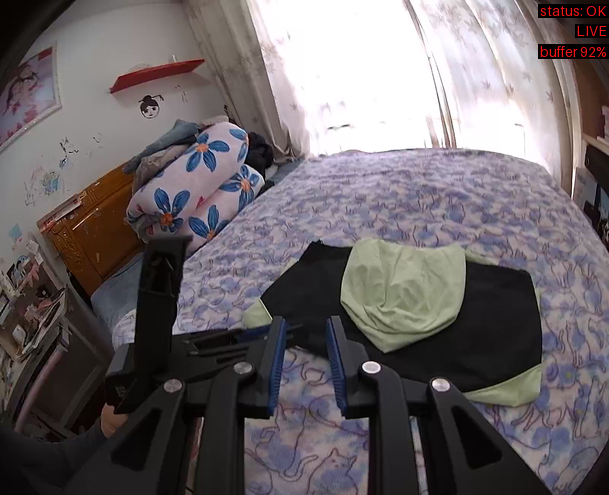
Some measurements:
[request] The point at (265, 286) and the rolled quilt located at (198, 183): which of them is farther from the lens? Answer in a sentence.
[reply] The rolled quilt located at (198, 183) is further away.
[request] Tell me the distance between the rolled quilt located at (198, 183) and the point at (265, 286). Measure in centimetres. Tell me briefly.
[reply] roughly 54.6 centimetres
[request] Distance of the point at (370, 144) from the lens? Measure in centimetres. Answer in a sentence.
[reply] Its depth is about 132.3 centimetres.
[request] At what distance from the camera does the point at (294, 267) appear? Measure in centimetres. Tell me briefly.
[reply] Close to 58.5 centimetres.
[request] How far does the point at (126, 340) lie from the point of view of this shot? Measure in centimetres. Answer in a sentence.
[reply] That's 51.4 centimetres.
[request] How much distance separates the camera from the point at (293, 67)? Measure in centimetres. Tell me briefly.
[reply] Looks like 111.6 centimetres.
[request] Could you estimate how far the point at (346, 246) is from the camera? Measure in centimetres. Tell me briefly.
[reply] Close to 61.5 centimetres.
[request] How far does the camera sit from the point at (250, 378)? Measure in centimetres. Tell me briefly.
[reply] Around 7.2 centimetres.
